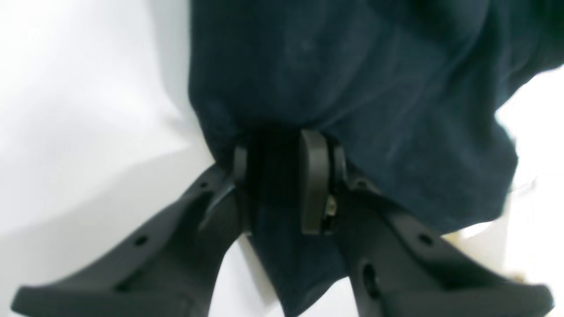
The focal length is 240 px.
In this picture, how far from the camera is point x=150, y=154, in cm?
About 11.0 centimetres from the camera.
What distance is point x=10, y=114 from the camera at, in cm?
It's about 8.4 centimetres away.
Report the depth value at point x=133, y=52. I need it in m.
Its depth is about 0.100 metres.
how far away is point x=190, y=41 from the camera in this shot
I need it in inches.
The depth is 4.1 inches.
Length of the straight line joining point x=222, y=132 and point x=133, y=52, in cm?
Best guess: 4.9 centimetres.
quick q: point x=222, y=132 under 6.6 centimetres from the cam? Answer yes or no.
no
